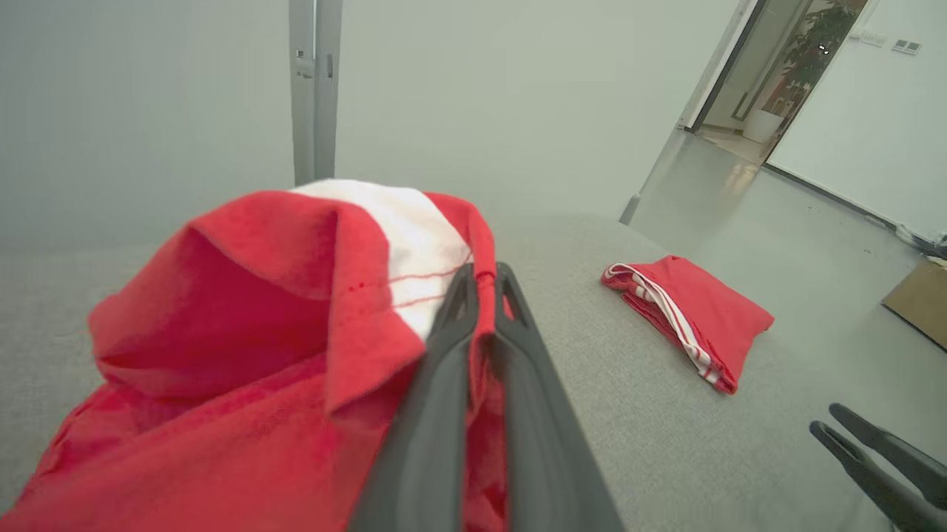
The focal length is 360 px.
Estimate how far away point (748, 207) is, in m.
2.395
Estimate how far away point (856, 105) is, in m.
2.898
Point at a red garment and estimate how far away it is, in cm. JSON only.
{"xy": [712, 322], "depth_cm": 41.2}
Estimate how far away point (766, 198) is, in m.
2.664
